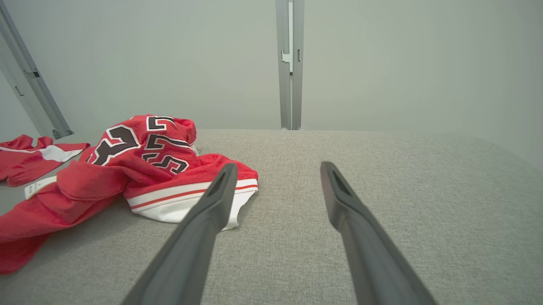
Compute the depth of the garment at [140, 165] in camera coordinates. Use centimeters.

About 23 centimeters.

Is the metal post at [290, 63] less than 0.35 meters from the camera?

Nope.

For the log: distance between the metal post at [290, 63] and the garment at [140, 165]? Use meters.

About 0.57 meters.

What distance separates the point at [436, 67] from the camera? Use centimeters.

About 60 centimeters.

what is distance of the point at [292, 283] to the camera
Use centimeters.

About 18 centimeters.

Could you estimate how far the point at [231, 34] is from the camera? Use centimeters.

About 64 centimeters.

